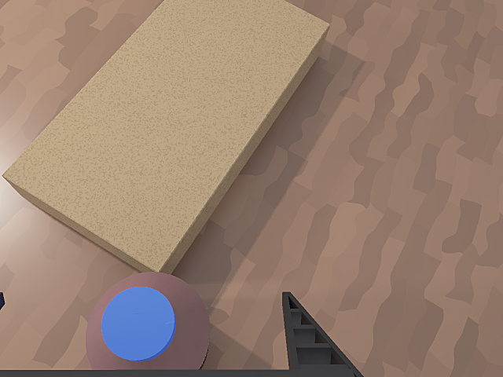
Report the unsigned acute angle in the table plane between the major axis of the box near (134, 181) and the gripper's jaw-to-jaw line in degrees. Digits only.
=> 59
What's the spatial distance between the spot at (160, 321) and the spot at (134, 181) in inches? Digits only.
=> 5.8
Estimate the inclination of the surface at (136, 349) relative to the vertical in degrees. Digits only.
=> 90
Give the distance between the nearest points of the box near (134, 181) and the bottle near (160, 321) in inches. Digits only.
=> 0.4
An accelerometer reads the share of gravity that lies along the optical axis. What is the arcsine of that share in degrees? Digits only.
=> 67
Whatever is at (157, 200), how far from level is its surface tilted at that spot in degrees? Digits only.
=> 0
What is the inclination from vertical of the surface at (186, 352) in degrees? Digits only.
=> 33
